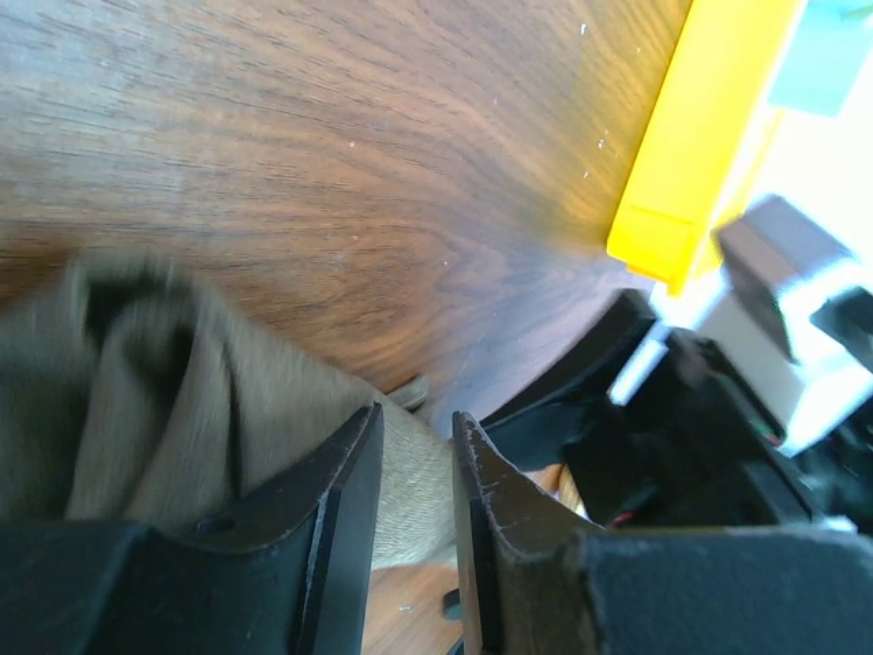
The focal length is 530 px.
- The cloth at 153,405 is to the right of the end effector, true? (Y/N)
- N
